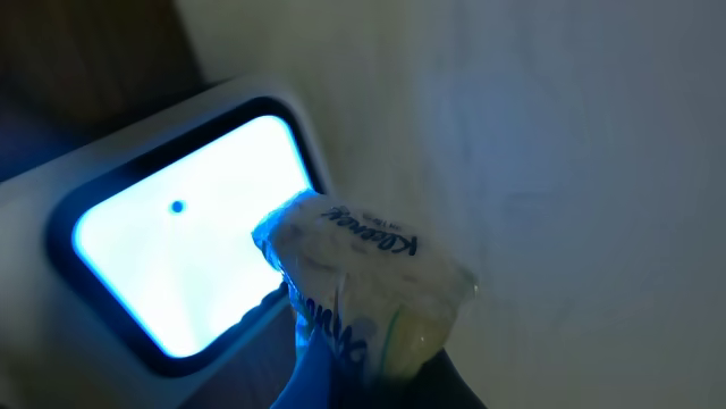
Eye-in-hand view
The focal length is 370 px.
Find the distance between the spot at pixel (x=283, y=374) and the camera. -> Approx. 270 mm
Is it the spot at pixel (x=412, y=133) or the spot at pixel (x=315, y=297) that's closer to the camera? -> The spot at pixel (x=315, y=297)
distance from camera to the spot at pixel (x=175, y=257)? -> Approx. 112 mm
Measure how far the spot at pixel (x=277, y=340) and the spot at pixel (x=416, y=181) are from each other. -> Approx. 161 mm
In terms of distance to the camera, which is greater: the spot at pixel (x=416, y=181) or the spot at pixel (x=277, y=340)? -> The spot at pixel (x=277, y=340)
